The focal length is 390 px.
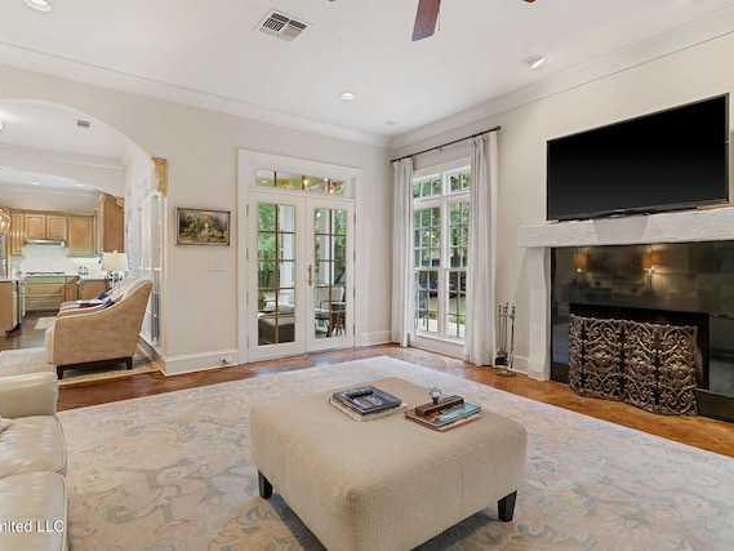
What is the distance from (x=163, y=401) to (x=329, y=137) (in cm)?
384

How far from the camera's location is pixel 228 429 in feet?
9.27

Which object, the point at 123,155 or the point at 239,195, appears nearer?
the point at 239,195

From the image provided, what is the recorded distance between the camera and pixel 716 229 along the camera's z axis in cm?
292

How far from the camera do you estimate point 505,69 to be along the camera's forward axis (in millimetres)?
3860

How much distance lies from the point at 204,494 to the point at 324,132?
4530 mm

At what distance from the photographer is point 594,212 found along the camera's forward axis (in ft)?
11.9

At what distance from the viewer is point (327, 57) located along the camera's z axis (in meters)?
3.59

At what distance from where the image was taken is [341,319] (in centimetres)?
567

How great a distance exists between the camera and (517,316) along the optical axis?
445 cm

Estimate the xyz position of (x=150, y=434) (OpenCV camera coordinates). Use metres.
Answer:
(-1.51, 1.10, 2.72)

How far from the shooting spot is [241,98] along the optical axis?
4472 millimetres

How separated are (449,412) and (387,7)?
111 inches

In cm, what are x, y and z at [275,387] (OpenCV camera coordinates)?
(-89, 109, 380)

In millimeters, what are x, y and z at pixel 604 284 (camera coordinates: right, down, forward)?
(2224, 85, 3716)

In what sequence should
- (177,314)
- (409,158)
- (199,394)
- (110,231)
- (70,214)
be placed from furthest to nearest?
(70,214) → (110,231) → (409,158) → (177,314) → (199,394)

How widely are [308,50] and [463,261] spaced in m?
3.01

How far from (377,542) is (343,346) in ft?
14.2

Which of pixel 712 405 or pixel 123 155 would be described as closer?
pixel 712 405

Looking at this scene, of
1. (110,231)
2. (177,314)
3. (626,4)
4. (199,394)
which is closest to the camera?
(626,4)

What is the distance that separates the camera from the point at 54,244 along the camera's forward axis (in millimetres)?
9442

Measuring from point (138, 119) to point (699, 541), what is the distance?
17.3 ft
